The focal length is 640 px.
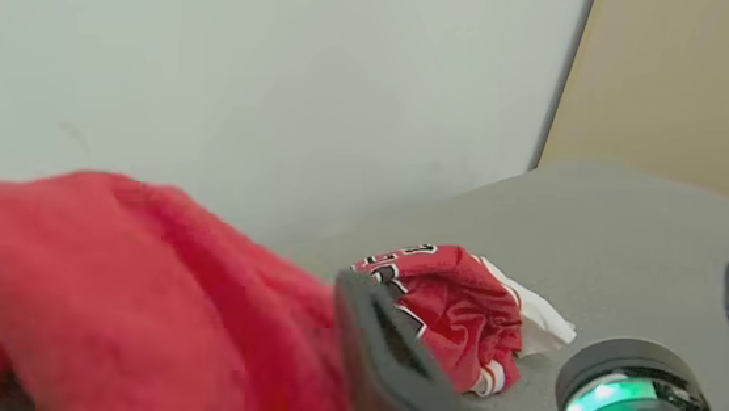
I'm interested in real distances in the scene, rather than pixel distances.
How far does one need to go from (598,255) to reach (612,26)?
88.7 centimetres

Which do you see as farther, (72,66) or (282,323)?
(72,66)

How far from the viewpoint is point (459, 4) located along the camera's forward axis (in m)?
1.251

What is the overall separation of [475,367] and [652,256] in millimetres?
414

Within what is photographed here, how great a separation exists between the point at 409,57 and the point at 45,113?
2.298 ft

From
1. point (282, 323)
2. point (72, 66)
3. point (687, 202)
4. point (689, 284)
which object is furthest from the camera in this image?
point (687, 202)

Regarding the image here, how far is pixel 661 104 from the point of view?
4.980 feet

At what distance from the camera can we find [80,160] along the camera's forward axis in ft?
2.244

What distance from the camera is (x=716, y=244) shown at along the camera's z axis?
0.888m

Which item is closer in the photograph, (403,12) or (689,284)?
(689,284)

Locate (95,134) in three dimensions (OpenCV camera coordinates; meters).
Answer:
(-0.303, -0.083, 0.689)

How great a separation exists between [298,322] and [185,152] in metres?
0.747

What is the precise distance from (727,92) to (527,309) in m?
1.122

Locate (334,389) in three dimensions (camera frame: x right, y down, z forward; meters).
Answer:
(-0.005, 0.030, 0.104)

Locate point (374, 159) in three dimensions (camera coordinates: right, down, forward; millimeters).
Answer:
(15, -82, 1204)

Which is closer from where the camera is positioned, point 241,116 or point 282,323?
point 282,323

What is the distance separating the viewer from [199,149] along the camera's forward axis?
2.744 feet

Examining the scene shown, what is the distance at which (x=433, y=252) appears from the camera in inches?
18.92

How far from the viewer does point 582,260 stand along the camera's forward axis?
2.558 ft

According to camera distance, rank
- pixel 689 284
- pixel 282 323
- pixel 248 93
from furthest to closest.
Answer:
pixel 248 93 → pixel 689 284 → pixel 282 323

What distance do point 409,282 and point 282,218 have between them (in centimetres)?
59.0

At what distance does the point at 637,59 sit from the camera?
1517 millimetres

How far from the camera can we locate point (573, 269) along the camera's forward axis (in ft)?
2.454
